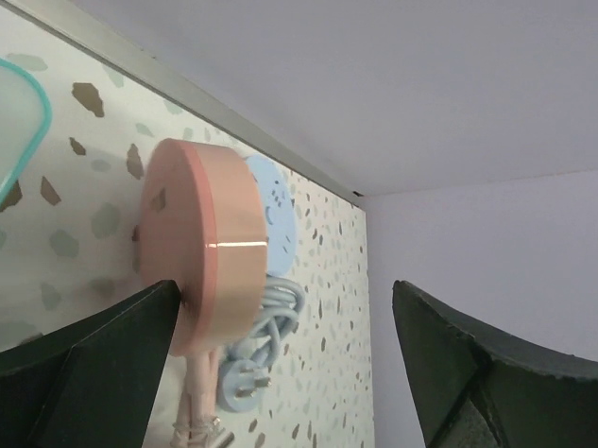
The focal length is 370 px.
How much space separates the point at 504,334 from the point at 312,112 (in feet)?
0.937

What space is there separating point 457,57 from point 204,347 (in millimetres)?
246

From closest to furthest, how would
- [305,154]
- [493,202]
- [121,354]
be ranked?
[121,354] → [305,154] → [493,202]

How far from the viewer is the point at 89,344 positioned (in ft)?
0.281

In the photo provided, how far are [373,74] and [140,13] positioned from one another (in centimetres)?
16.0

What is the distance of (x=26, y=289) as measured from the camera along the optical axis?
0.159m

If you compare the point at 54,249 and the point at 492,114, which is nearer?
the point at 54,249

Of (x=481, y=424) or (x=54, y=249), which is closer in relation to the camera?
(x=481, y=424)

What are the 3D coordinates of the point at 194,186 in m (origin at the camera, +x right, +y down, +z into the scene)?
(-0.039, -0.014, 0.137)

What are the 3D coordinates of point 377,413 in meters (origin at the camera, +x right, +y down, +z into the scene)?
(0.153, 0.369, 0.706)

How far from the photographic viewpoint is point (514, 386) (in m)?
0.064

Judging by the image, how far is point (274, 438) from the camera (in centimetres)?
34.2

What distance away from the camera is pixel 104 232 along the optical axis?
0.196m

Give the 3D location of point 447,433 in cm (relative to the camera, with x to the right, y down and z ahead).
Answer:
(3.9, 5.5, 9.4)

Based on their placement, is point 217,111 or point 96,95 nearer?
point 96,95

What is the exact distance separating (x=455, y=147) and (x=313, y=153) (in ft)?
0.580

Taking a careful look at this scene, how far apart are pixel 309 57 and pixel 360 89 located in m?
0.064

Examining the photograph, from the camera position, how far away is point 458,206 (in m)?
0.695

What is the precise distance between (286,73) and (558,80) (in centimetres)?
21.6

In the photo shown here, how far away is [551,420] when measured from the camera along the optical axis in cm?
5.5

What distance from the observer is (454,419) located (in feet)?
0.293

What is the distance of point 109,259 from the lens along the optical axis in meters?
0.197

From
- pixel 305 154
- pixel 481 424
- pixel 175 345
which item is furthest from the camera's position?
pixel 305 154
